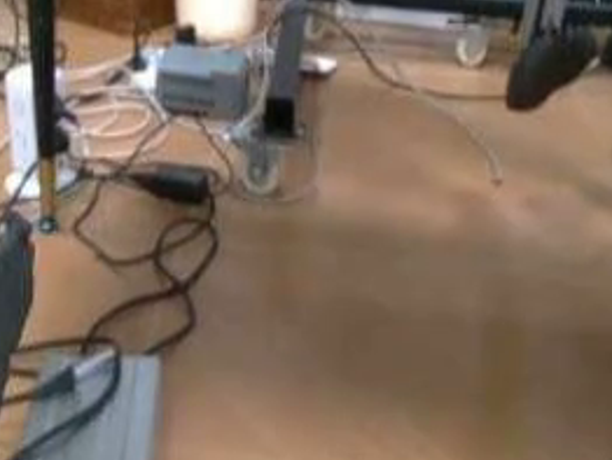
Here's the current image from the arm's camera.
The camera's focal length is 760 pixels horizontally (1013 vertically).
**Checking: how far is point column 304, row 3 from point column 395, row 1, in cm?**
33.3

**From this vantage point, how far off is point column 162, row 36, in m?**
1.994

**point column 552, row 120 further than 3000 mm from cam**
No.

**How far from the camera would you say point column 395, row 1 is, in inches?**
74.7

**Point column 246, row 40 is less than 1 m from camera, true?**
No.

